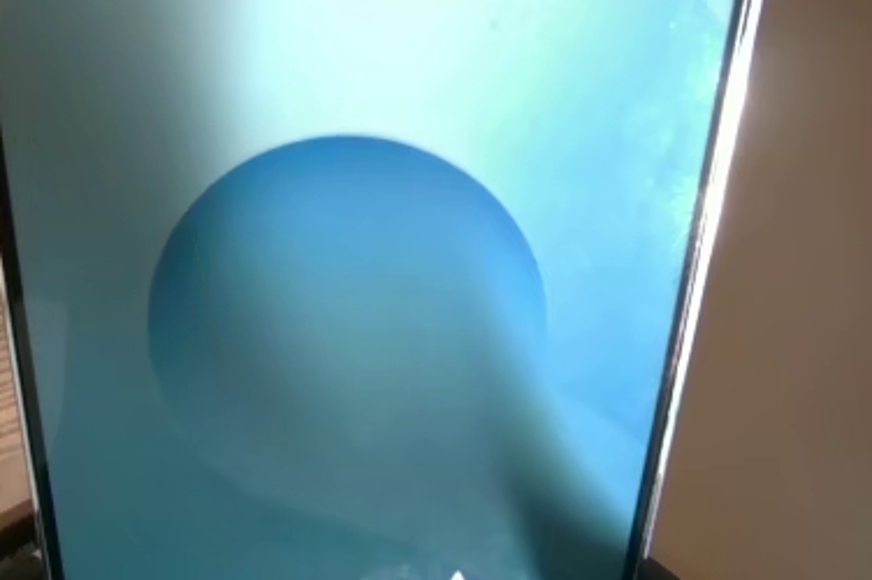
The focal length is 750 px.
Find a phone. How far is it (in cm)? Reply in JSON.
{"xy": [360, 124], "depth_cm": 7.3}
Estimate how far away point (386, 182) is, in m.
0.07
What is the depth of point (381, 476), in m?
0.09
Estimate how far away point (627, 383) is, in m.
0.08
